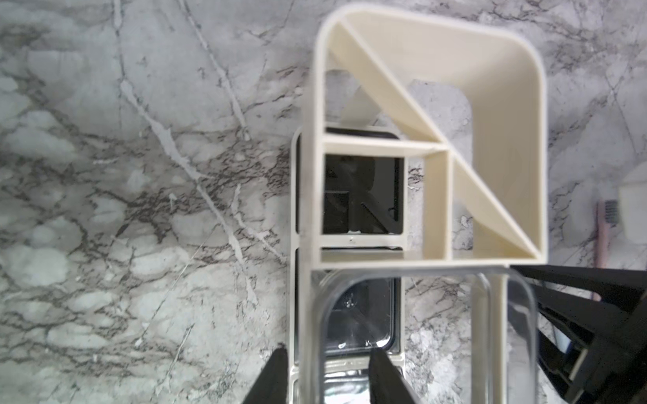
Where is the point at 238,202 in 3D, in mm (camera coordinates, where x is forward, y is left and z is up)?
(174, 56, -1)

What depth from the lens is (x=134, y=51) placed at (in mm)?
166

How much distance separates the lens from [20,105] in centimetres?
15.2

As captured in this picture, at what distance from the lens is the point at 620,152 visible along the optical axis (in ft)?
0.801

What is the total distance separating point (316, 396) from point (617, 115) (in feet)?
1.134

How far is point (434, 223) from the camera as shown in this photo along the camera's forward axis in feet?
0.288

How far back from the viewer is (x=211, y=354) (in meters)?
0.167

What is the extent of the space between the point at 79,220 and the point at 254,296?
112 mm

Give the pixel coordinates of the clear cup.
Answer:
(526, 319)

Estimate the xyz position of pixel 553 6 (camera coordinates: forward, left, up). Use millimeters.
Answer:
(234, -199, 159)

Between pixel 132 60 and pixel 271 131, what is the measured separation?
0.091 metres

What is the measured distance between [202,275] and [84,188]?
0.274 feet

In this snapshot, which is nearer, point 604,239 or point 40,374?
point 40,374

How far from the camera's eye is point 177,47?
0.171 meters

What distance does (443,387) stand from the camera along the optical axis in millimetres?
198

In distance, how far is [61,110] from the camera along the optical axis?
156 mm

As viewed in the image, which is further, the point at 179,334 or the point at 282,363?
the point at 179,334

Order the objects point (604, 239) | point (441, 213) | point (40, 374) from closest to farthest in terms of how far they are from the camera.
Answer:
point (441, 213) → point (40, 374) → point (604, 239)
